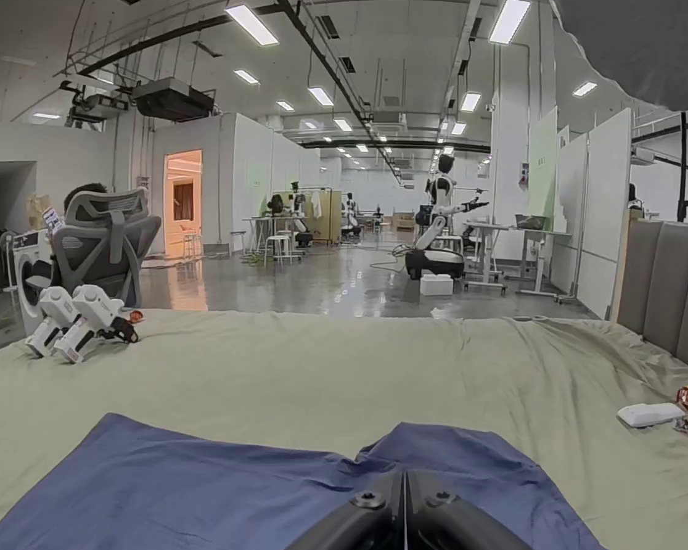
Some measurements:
Looking at this photo, what's the depth of the spot at (380,90)?
7.39m

Give the depth of the spot at (243,64) relative to the camera.
6.59m

How far is the spot at (372,66) away from the spot at (159,89)?
4.35m

From this vantage point, how far off is the spot at (372,66)?
6.92m

Checking: how far is the spot at (380,90) from the spot at (243,64)?
3.09m

